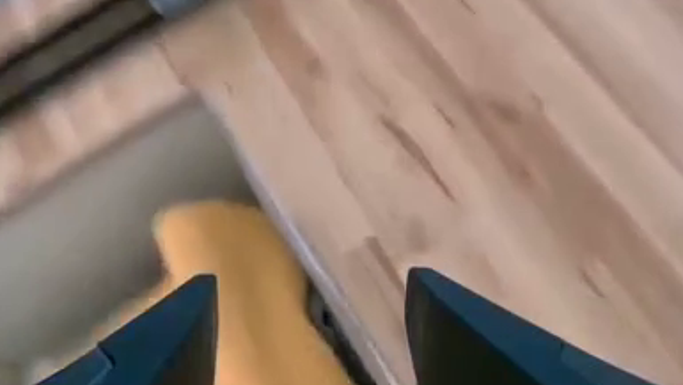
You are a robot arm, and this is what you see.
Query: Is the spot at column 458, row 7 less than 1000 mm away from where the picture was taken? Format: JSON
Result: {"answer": true}
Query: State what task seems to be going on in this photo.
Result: The gripper seems to be moving over an open container or drawer, perhaps to pick something up or put something in, though the exact task is unclear.
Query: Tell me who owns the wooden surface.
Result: I can't tell who owns the wooden surface from the photo.
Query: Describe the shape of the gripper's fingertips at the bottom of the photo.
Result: Blunt and tapered
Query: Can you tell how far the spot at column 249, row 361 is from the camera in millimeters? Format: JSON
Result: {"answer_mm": 270}
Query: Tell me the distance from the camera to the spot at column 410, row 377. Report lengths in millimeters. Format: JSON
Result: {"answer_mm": 442}
